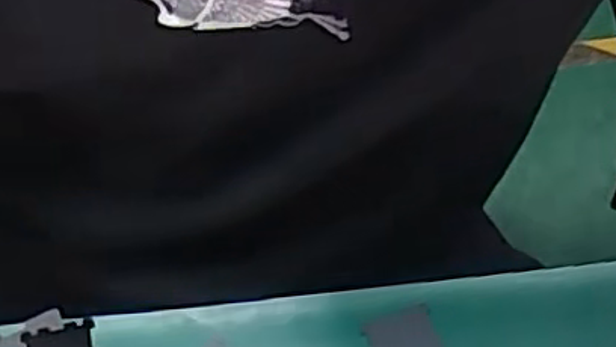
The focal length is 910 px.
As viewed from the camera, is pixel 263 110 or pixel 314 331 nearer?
pixel 263 110

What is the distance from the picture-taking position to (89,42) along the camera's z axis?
1.103 ft

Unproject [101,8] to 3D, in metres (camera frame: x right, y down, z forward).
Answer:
(-0.069, -0.055, 0.317)

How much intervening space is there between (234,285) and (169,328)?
0.13m

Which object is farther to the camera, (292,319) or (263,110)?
(292,319)

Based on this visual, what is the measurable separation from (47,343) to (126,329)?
36 millimetres

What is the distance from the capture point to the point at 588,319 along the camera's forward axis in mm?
401

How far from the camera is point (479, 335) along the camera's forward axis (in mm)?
414

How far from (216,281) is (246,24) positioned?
270 mm

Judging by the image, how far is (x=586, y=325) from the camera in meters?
0.40

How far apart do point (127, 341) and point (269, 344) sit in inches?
2.66

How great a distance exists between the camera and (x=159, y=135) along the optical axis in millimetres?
408

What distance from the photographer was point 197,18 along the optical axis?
313 mm

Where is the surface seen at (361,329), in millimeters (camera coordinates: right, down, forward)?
(25, 74, 425)

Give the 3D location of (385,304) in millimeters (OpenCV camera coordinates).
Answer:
(37, 62, 429)

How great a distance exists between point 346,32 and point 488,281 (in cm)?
14.7

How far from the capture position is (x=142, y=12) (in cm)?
31.8

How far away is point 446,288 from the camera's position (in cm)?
42.9

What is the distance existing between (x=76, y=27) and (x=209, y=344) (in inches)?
6.70

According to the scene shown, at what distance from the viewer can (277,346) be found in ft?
1.40
